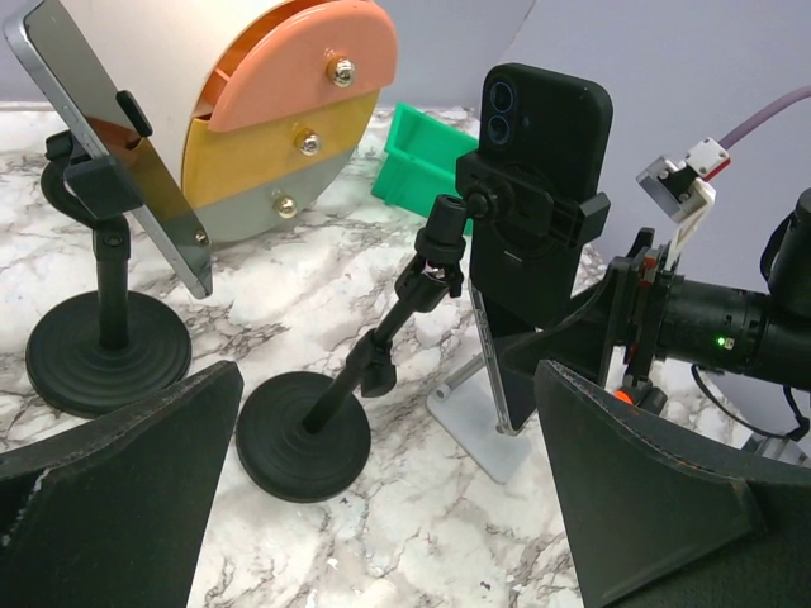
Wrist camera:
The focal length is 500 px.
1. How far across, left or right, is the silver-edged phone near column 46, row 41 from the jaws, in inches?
It's 5.4 inches to the left.
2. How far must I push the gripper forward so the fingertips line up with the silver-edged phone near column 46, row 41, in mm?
Roughly 126 millimetres ahead of the tips.
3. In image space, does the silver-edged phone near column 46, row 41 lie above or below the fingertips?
The silver-edged phone near column 46, row 41 appears above the fingertips in the image.
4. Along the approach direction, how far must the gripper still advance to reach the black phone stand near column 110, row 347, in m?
That'd be 0.137 metres.
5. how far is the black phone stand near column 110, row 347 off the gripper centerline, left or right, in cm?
That's 22.0 centimetres to the left.
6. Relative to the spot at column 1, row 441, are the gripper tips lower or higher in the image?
In the image, the gripper tips appear higher than the spot at column 1, row 441.
